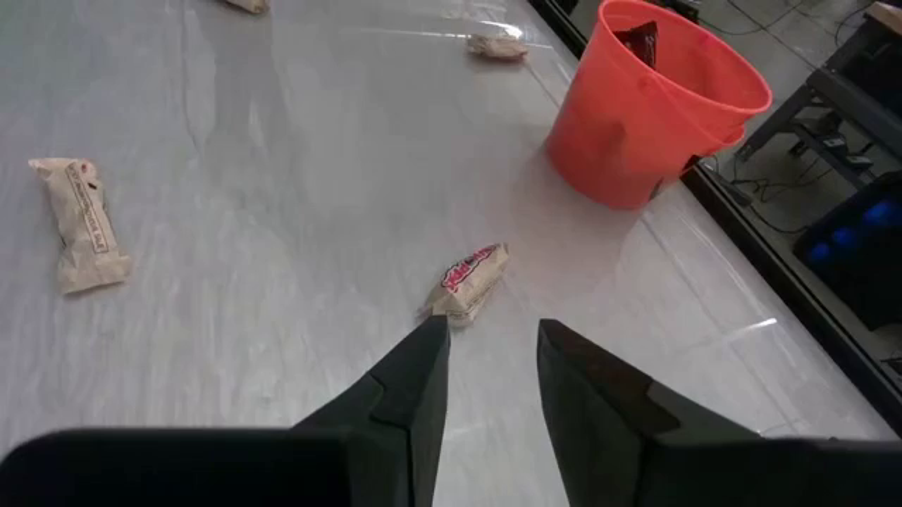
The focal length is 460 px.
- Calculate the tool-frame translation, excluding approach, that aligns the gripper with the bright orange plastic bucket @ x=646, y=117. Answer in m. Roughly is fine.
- The gripper should go 0.12 meters right and 0.03 meters up.
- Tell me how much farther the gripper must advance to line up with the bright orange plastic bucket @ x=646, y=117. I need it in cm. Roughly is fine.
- Still 23 centimeters.
